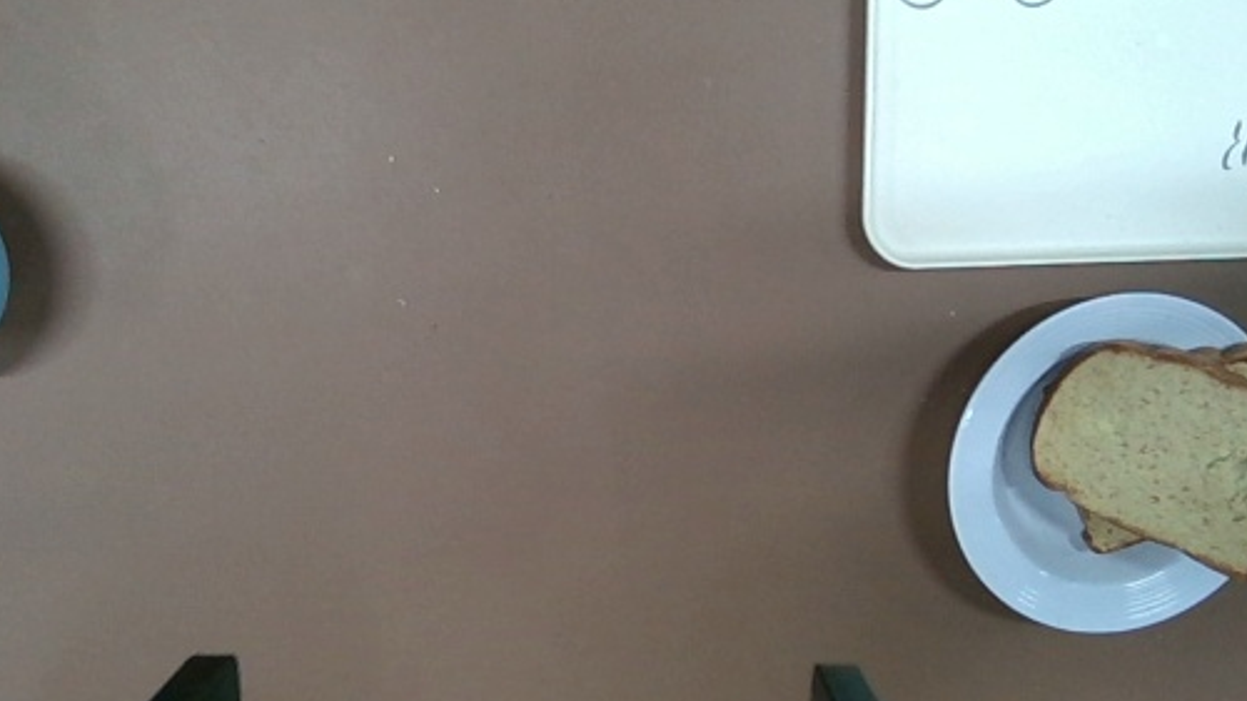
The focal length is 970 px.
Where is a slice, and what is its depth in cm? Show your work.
Location: (1170, 447)
Edge pixels: (1141, 535), (1213, 371)
Size in pixels = √((1213 - 1141)² + (535 - 371)²) = 179 px
Real size ≈ 10.7 cm
Distance = focal length × real size / size in pixels = 970 × 10.7 / 179 = 58.0 cm
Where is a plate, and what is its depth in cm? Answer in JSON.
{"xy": [1026, 552], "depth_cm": 61.9}
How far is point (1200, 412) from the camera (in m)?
0.554
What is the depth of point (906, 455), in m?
0.624
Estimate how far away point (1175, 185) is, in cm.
60.0
